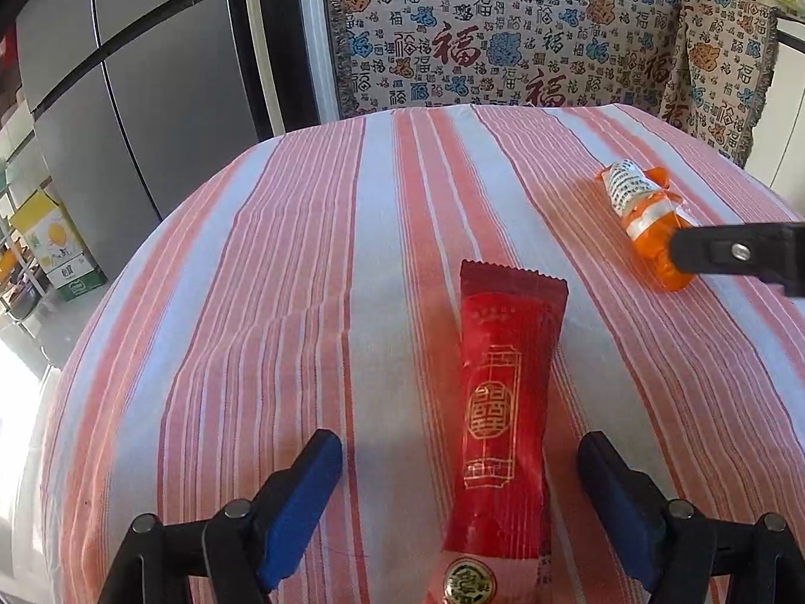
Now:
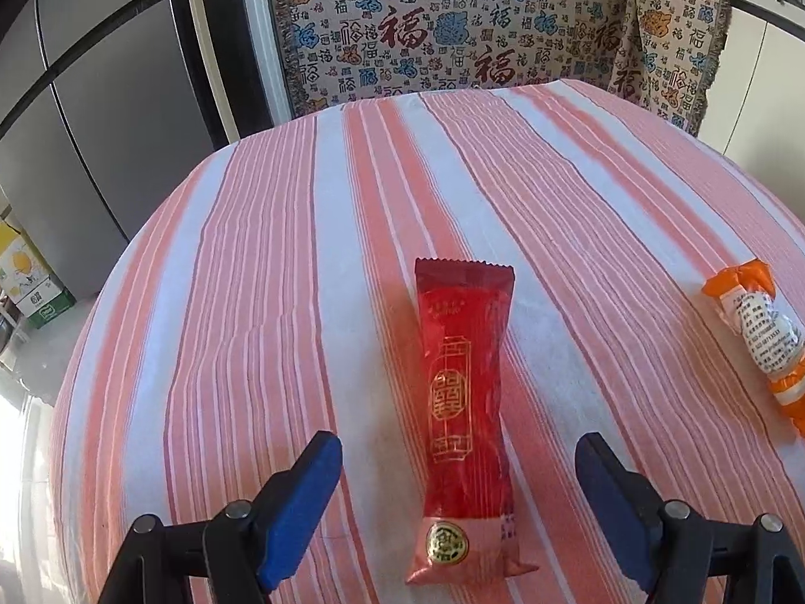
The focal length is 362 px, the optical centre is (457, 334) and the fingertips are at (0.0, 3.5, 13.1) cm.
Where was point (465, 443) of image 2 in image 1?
[506, 468]
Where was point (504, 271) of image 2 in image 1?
[557, 283]
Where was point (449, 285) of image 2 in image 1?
[499, 291]
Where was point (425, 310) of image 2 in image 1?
[469, 315]
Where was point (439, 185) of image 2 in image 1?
[488, 194]
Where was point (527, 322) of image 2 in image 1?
[577, 343]
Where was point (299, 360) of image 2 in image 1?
[321, 356]
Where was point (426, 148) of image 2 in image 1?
[477, 157]
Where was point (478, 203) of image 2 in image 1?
[529, 215]
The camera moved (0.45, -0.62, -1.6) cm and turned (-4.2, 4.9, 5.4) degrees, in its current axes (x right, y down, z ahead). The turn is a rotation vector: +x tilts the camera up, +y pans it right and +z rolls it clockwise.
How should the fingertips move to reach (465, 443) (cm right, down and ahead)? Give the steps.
Same point in image 1: (506, 468)
Lens distortion: too large to triangulate
Depth by eye ≈ 11.3 cm
Right of the camera = (x - centre x) * depth / focal length = (465 - 457) * 11.3 / 362 = 0.2 cm
Down from the camera = (y - centre y) * depth / focal length = (443 - 334) * 11.3 / 362 = 3.4 cm
Offset = (right, down, depth) - fingertips = (0.2, 3.4, 11.3) - (0.0, 3.5, 13.1) = (0.2, -0.1, -1.8) cm
Between the fingers? yes
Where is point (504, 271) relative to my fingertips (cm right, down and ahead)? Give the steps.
Same point in image 1: (557, 283)
Lens distortion: small
Corrected for the turn = (557, 283) rotated by (4.2, -4.9, -5.4) degrees = (519, 249)
Shift in y = 249 - 271 = -22 px
Pixels from centre = 249 - 334 = -85 px
Depth = (focal length * move down - pixels from centre * move ahead) / shift = (362 * (-0.62) - (-85) * (-1.6)) / (-22) = (-224.44 - 136) / (-22) = -360.44 / (-22) = 16.4 cm
Right of the camera = (x - centre x) * depth / focal length = (504 - 457) * 16.4 / 362 = 2.1 cm
Down from the camera = (y - centre y) * depth / focal length = (271 - 334) * 16.4 / 362 = -2.9 cm
Offset = (right, down, depth) - fingertips = (2.1, -2.9, 16.4) - (0.0, 3.5, 13.1) = (2.1, -6.4, 3.3) cm
Between the fingers? no
